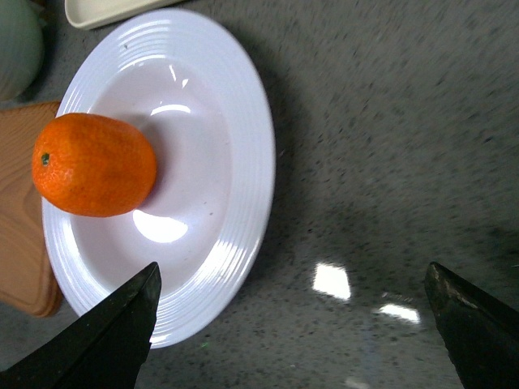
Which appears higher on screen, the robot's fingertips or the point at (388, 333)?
In the photo, the robot's fingertips appear higher than the point at (388, 333).
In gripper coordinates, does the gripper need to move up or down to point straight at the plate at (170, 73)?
It's up in the gripper's frame.
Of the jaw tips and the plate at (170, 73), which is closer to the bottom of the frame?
The jaw tips are closer to the bottom edge than the plate at (170, 73).
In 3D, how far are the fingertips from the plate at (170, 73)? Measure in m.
Around 0.180 m to the plate at (170, 73).
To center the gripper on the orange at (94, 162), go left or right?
Left, judging by the image.
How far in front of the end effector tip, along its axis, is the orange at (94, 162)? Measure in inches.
4.1 in ahead.
